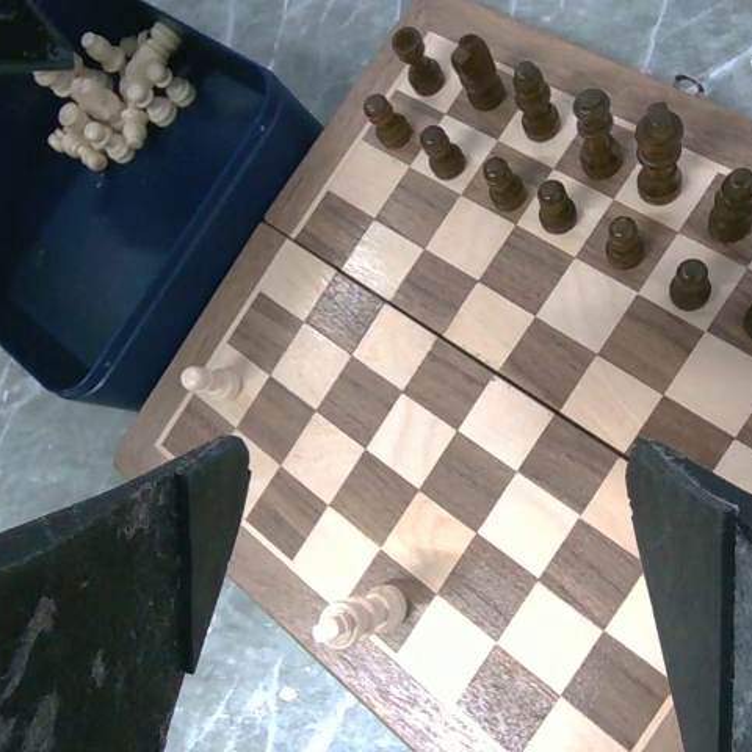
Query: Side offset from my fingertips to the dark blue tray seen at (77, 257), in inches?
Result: 8.8 inches to the left.
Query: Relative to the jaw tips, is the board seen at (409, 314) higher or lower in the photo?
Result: Higher.
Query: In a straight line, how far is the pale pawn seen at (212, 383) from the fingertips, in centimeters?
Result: 19.1 centimeters.
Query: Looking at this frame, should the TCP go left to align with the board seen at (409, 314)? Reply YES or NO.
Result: YES.
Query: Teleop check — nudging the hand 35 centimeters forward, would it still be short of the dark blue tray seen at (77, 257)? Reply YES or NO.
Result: NO.
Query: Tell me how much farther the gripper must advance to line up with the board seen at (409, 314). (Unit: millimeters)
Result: 133 millimeters.
